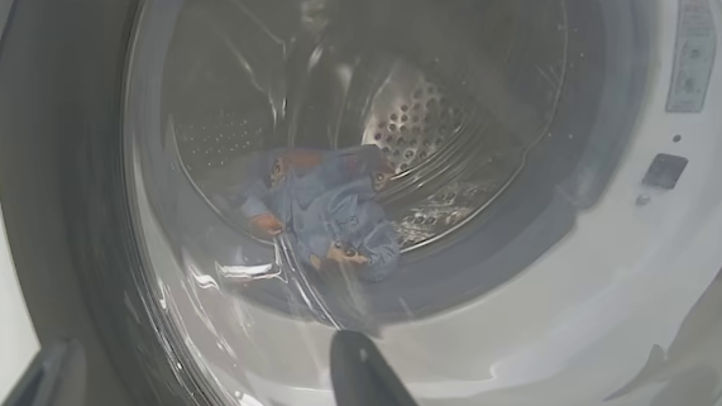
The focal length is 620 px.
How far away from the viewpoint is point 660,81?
42.3 centimetres

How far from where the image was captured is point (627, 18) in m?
0.403

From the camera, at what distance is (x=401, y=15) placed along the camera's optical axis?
15.93 inches

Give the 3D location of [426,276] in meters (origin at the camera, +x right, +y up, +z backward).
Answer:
(0.047, -0.055, -0.479)

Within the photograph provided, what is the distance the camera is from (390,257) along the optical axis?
1.580ft

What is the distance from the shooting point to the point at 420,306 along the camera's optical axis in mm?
478

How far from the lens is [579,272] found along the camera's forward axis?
0.474 metres

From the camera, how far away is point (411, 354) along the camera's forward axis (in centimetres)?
47.4

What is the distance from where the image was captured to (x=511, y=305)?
48.2 cm

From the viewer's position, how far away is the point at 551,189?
45.8 cm

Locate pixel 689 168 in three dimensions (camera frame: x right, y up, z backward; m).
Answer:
(0.204, 0.020, -0.441)

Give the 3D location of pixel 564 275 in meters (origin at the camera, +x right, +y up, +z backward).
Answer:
(0.141, -0.052, -0.475)
